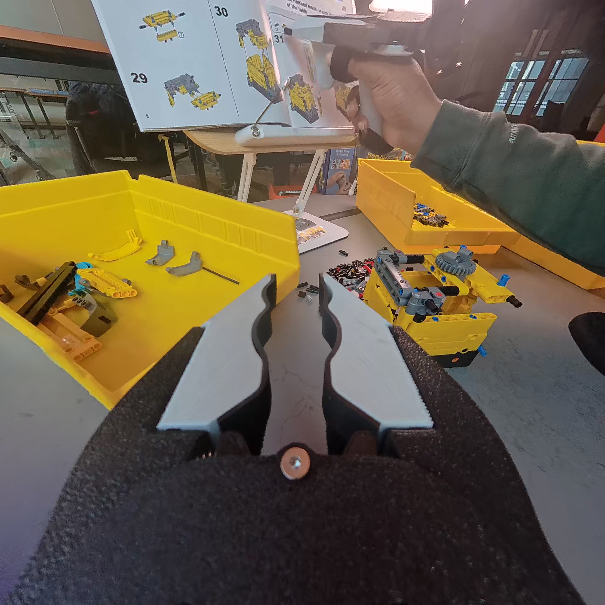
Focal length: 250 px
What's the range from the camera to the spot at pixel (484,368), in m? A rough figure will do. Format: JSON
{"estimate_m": 0.25}

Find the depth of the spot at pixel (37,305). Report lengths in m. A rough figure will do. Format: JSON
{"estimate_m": 0.25}

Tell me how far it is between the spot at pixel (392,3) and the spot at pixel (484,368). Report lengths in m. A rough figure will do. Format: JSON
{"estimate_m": 0.78}

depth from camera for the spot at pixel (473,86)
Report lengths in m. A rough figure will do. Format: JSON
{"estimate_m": 3.57}

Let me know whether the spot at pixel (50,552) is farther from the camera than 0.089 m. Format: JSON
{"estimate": false}

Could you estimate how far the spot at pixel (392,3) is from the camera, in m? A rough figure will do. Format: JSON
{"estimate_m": 0.56}

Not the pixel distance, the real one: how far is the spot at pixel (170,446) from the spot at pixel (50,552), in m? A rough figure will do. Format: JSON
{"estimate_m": 0.02}

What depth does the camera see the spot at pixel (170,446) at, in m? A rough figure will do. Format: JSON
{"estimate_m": 0.06}

